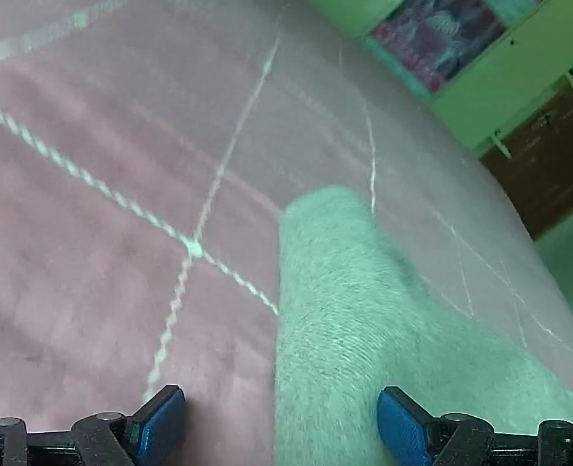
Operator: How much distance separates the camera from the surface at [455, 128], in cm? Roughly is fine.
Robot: I'd say 194 cm.
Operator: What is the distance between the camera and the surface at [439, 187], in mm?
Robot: Around 632 mm.
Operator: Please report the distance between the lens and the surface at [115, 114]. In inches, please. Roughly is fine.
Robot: Estimated at 9 in.
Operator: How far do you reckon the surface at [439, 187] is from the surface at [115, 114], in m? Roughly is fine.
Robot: Best guess: 0.50 m.
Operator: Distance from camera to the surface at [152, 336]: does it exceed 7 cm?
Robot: yes
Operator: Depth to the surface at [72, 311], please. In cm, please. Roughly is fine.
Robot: Around 15 cm.
